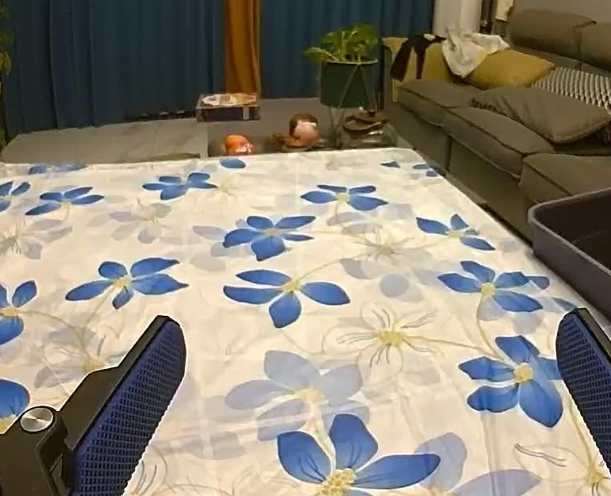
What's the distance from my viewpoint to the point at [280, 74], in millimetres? The depth is 3317 millimetres.
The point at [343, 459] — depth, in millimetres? 284 millimetres or so.
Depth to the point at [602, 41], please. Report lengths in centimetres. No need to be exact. Around 193 centimetres.
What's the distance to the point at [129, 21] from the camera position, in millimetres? I'd estimate 2894 millimetres.
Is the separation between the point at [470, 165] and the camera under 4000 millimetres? Yes.
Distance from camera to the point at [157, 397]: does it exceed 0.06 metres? Yes.
